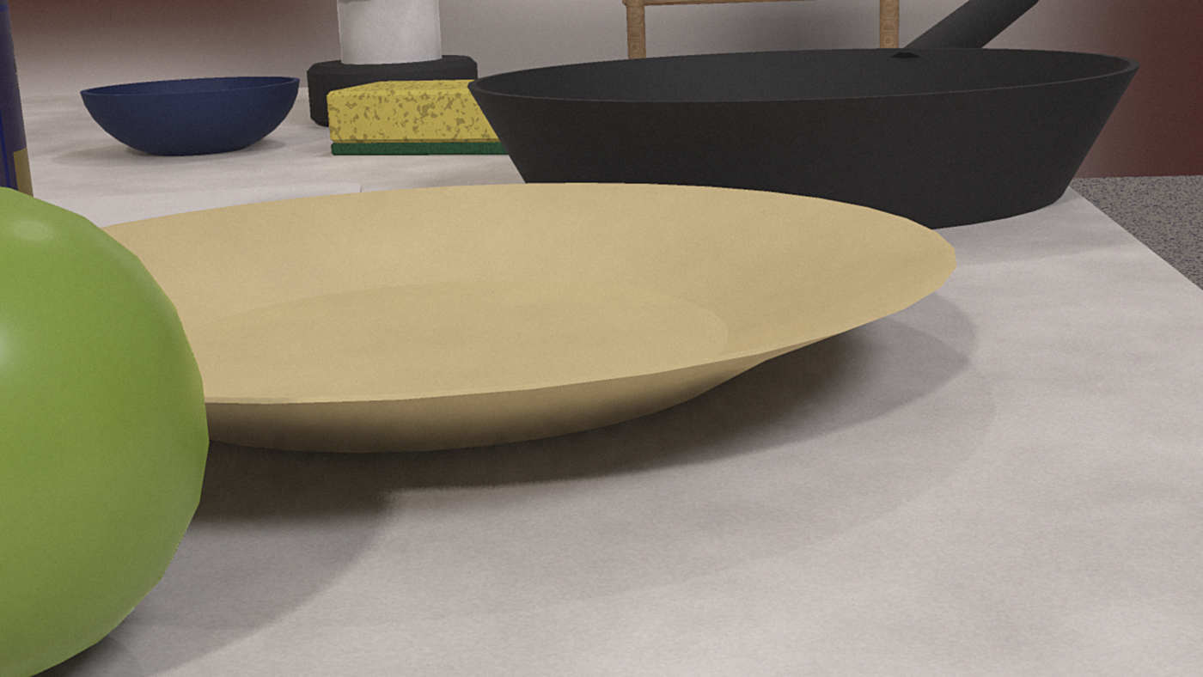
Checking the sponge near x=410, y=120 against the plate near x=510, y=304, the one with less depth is the plate.
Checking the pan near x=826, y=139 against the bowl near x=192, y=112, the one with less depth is the pan.
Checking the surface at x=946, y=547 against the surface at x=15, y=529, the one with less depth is the surface at x=15, y=529.
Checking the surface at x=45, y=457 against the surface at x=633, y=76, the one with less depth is the surface at x=45, y=457.
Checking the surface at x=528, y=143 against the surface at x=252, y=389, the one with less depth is the surface at x=252, y=389.
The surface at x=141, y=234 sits 16 inches from the camera.
